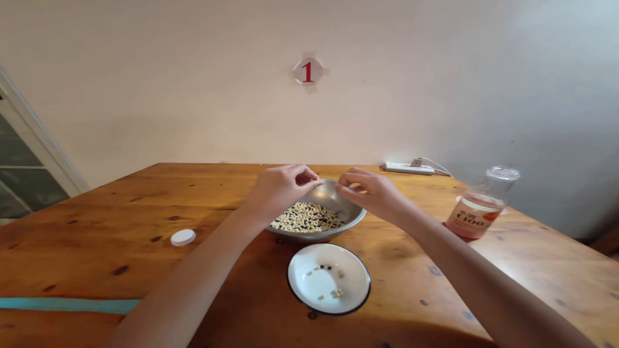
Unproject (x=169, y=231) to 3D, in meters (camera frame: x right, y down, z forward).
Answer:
(-0.291, 0.157, 0.381)

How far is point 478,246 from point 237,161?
2.541 ft

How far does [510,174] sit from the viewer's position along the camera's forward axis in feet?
1.11

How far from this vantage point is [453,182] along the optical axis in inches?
26.23

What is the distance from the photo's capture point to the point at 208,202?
1.608 feet

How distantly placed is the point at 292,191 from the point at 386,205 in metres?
0.12

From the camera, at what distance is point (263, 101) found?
0.62 m

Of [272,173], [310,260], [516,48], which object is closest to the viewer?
[272,173]

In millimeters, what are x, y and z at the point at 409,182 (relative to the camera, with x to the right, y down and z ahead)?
(342, 38, 652)

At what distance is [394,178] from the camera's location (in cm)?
69.0

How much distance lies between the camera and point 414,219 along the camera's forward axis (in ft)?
0.70

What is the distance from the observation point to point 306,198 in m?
0.49

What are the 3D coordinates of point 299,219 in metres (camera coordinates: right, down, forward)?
(-0.023, 0.136, 0.431)

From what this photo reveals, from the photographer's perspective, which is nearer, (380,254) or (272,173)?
(272,173)

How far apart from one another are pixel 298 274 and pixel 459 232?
1.180ft

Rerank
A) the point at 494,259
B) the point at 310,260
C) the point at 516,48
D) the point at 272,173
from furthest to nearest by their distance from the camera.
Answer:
the point at 516,48 > the point at 494,259 > the point at 310,260 > the point at 272,173

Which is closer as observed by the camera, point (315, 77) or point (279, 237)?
point (279, 237)

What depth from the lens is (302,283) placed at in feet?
0.91

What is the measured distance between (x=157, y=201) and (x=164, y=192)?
5.6 cm

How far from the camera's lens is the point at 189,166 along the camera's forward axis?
717 mm

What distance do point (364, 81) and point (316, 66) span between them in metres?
0.17

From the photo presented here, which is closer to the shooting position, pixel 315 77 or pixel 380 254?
pixel 380 254

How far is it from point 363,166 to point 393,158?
129 millimetres
